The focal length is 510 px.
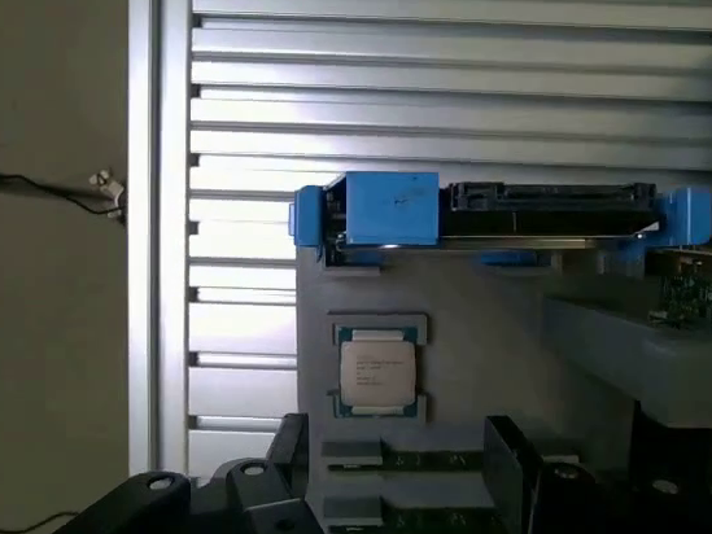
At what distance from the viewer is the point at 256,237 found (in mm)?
298

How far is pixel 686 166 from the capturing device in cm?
29.3

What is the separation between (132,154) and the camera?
0.293 metres

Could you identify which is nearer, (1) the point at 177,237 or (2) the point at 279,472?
(2) the point at 279,472

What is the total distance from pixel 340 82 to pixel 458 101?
0.068m

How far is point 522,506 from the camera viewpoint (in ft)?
0.348

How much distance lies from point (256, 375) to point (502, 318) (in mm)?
148

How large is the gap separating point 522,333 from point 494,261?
4.8cm

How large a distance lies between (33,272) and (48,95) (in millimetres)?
389

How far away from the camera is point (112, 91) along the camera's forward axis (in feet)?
3.615

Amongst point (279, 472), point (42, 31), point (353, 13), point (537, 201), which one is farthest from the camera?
point (42, 31)

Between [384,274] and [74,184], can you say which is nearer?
[384,274]

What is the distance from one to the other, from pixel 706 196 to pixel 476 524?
22.9 centimetres

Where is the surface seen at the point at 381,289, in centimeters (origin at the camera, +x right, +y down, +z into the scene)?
(1.5, 1.3, 29.1)

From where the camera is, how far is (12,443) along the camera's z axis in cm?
114.2

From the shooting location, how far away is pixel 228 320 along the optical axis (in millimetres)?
300

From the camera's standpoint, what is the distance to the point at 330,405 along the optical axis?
0.951 ft

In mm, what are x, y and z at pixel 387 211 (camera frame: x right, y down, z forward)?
(8, -15, 139)

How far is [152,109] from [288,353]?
0.160 m

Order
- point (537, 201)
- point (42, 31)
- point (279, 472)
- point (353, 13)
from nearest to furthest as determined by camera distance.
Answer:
point (279, 472)
point (537, 201)
point (353, 13)
point (42, 31)

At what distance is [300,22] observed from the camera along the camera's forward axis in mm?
292

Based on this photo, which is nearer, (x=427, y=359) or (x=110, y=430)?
(x=427, y=359)

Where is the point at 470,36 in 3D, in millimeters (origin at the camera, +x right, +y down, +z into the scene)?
(65, -130, 291)
